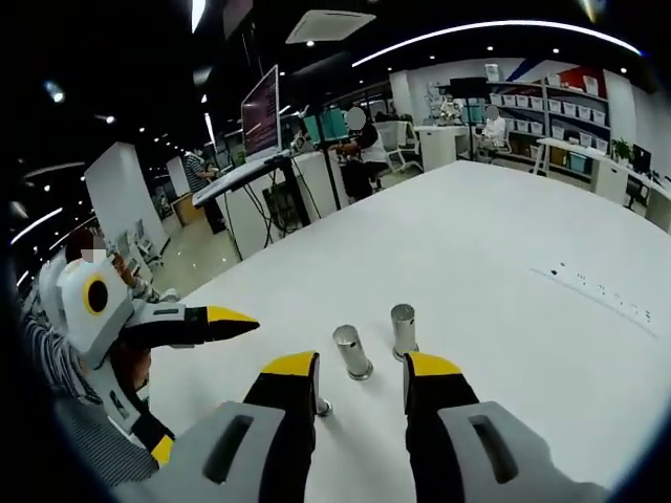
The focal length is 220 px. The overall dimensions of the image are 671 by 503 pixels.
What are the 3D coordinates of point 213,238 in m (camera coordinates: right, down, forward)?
(-2.099, -0.271, 2.939)

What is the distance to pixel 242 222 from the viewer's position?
175.1 centimetres

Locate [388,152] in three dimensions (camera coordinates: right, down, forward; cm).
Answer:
(41.5, -111.4, 217.8)

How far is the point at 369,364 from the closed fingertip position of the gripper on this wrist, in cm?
8.6

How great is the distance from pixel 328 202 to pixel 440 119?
3.278 meters

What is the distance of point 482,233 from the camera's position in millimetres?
344

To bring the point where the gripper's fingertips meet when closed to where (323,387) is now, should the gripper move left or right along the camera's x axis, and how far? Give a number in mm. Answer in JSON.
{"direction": "left", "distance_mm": 30}

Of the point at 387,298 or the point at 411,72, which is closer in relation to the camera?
the point at 387,298

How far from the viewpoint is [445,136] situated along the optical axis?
107.12 inches

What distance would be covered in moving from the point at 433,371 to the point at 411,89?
21.673 ft

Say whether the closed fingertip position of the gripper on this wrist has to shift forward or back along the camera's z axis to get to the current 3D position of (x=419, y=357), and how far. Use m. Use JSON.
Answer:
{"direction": "back", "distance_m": 0.031}

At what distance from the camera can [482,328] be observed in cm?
20.0

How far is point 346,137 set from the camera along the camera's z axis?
1525 millimetres

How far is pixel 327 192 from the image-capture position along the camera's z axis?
6.526 feet

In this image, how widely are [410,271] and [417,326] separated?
0.097 metres

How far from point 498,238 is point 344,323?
0.295 m

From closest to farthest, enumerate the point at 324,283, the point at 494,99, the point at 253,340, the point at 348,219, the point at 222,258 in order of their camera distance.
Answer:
the point at 253,340
the point at 324,283
the point at 348,219
the point at 222,258
the point at 494,99

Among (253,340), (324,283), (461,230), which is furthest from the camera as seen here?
(461,230)

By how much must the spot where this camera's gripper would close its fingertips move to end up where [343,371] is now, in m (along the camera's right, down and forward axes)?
(-0.011, 0.054, 0.076)

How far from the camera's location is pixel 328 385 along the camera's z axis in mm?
190

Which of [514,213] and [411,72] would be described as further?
[411,72]

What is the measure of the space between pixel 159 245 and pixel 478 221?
4.691 m

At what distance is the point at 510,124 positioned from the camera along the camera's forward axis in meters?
3.187

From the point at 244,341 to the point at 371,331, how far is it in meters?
0.167

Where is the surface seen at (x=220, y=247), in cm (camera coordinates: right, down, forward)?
(-167.9, -10.6, 253.3)

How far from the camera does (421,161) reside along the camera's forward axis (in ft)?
10.558

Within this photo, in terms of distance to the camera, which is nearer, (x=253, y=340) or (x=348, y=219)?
(x=253, y=340)
